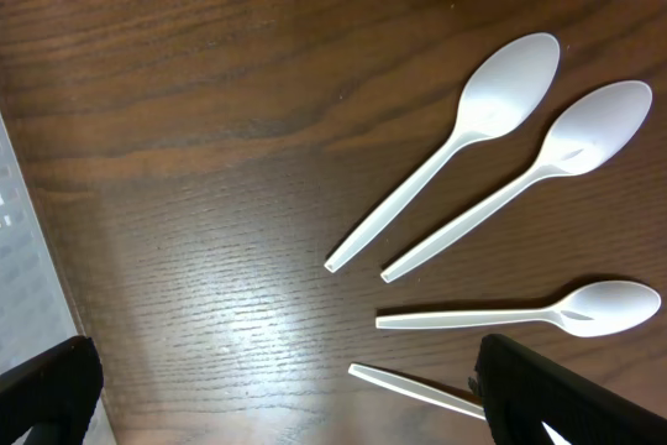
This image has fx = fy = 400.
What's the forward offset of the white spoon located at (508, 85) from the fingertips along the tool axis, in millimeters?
144 millimeters forward.
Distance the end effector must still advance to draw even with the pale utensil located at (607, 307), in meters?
Something like 0.123 meters.
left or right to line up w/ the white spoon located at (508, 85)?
Should be right.
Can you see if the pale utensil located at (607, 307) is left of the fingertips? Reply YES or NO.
NO
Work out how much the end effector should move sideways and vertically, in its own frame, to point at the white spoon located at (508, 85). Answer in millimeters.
Shift 116 millimeters right and 49 millimeters up.
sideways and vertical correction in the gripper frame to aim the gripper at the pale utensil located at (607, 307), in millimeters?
It's 194 millimeters right and 74 millimeters down.
